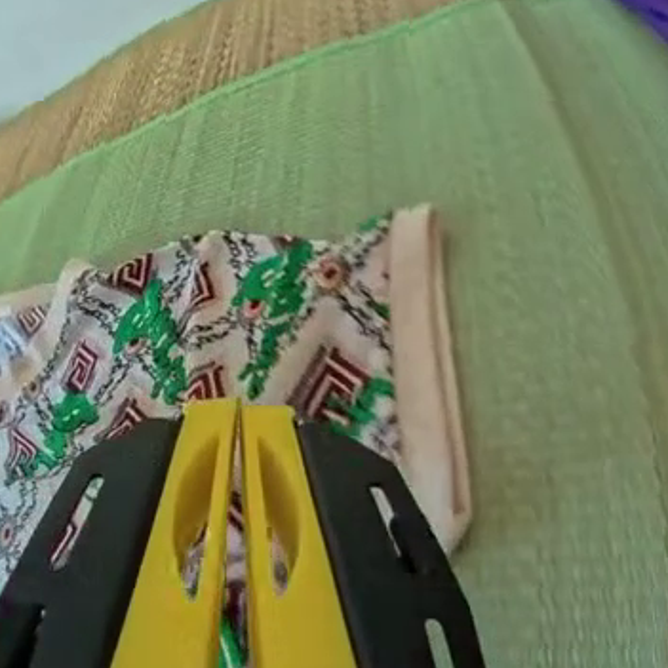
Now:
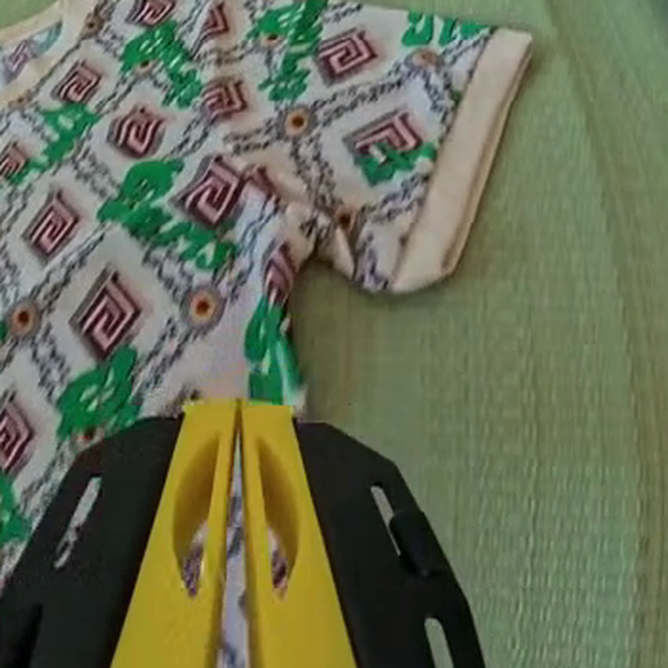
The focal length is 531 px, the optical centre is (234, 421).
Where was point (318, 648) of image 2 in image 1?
on the gripper
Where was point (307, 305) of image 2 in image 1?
hidden
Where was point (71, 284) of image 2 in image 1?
hidden
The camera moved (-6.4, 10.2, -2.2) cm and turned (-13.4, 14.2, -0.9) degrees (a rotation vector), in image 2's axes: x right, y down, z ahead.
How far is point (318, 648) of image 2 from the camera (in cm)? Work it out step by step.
In image 1: it moves with the camera, so can't triangulate
Estimated depth ≈ 6.9 cm
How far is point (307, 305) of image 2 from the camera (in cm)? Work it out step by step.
In image 1: hidden, so can't triangulate
Estimated depth ≈ 23.3 cm
